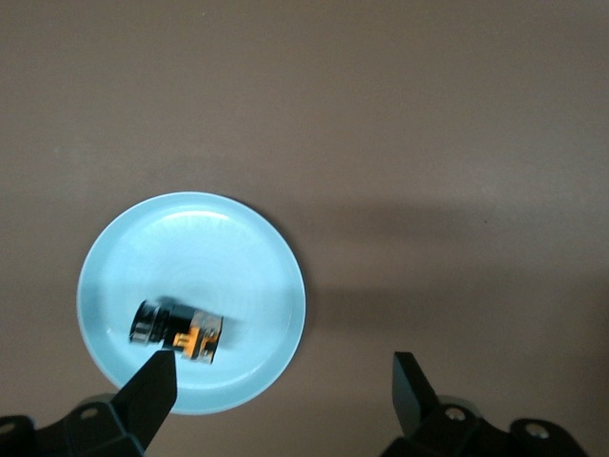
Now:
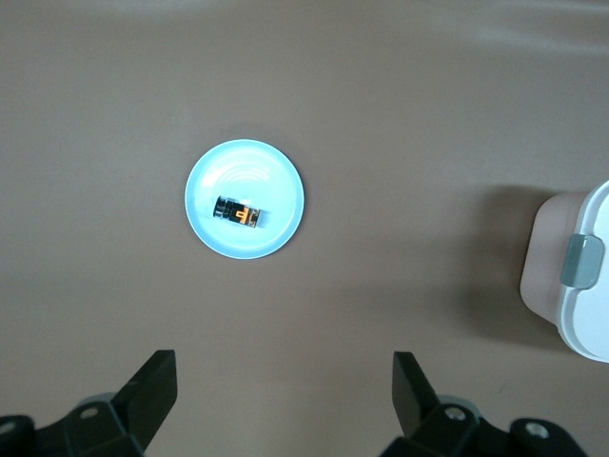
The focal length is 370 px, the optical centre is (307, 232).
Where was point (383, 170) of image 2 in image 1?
[447, 238]
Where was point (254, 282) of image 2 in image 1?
[219, 442]
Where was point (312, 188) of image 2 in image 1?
[319, 273]
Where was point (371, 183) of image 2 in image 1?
[426, 261]
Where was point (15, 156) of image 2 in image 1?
out of view
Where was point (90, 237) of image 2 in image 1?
out of view
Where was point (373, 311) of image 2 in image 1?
out of view
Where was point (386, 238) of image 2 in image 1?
[454, 357]
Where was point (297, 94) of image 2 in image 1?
[287, 101]
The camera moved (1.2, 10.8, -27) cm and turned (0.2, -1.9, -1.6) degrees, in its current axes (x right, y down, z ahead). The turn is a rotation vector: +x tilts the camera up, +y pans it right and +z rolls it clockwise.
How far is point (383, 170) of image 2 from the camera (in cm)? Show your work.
Match in image 1: (447, 238)
Lens distortion: small
Without the rotation = (447, 238) rotated by (-0.2, 1.9, 1.6) degrees = (461, 244)
Parallax in x = 461 - 383 = 78 px
Pixels from centre = 461 - 307 = 154 px
Depth = (focal length * move right - pixels from centre * move ahead) / parallax = (370 * 1.2 - 154 * (-27)) / 78 = (444 - (-4158)) / 78 = 4602 / 78 = 59.0 cm
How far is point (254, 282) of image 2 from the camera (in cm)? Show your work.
Match in image 1: (219, 442)
Lens distortion: small
Without the rotation = (219, 442) rotated by (-0.2, 1.9, 1.6) degrees = (226, 440)
Parallax in y = 440 - 282 = 158 px
Pixels from centre = 440 - 232 = 208 px
Depth = (focal length * move down - pixels from centre * move ahead) / parallax = (370 * 10.8 - 208 * (-27)) / 158 = (3996 - (-5616)) / 158 = 9612 / 158 = 60.8 cm
